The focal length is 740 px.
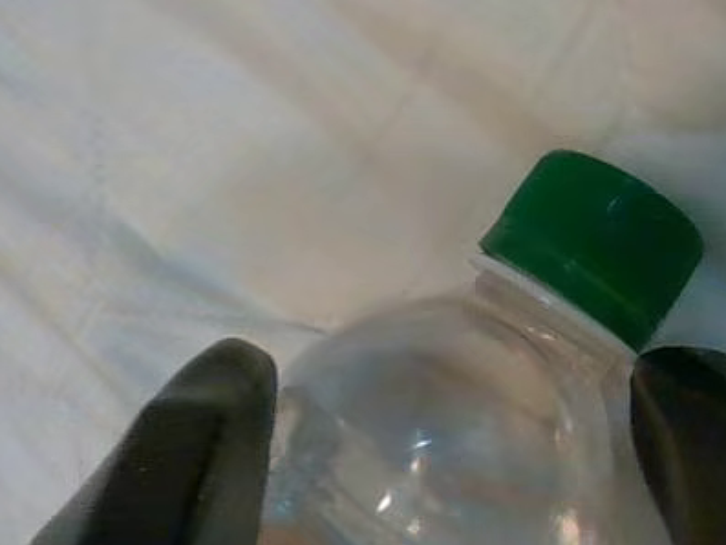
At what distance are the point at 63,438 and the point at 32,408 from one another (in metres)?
0.012

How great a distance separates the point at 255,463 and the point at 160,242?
78mm

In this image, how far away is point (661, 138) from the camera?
0.323 ft

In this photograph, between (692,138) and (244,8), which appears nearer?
(692,138)

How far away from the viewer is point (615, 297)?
9.1cm

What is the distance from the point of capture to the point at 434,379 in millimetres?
108

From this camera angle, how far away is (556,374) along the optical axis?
0.107 meters

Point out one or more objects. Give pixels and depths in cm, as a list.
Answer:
- green cap (595, 244): 9.2 cm
- bottle (439, 494): 10.1 cm

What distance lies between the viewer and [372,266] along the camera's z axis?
0.405ft

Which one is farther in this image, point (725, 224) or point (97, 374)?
point (97, 374)

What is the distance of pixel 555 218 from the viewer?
0.310 ft

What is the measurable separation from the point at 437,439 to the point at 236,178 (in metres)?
0.065

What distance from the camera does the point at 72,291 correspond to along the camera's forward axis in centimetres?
16.3

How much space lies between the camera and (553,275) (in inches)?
3.66

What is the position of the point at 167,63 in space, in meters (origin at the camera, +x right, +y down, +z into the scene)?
(-0.038, -0.041, 0.149)

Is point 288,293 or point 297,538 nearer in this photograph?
point 297,538

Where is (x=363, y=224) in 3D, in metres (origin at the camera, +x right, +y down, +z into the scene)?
(0.000, -0.008, 0.125)
